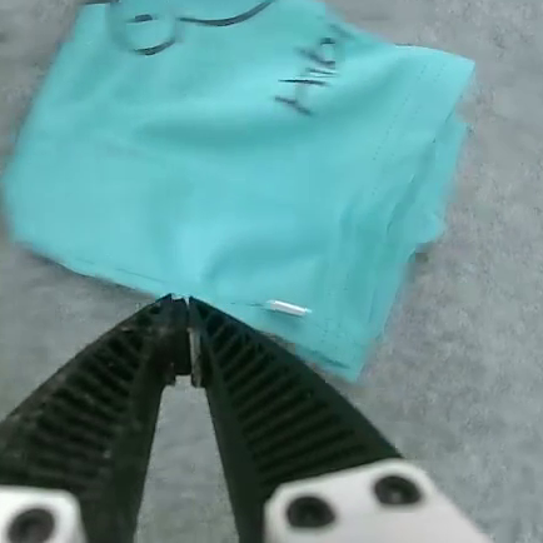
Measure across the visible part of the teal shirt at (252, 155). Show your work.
Physical size ≈ 17.1 cm
Endpoints: (55, 57), (429, 244)
Size in pixels = √((429 − 55)² + (244 − 57)²) = 418 px
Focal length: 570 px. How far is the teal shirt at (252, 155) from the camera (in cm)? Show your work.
Depth = focal length × physical size ÷ size in pixels = 570 × 17.1 ÷ 418 = 23.3 cm
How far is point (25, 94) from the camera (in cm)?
21.5
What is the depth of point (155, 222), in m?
0.210
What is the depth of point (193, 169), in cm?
21.4
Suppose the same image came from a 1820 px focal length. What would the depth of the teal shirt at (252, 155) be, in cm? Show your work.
Depth = focal length × physical size ÷ size in pixels = 1820 × 17.1 ÷ 418 = 74.5 cm
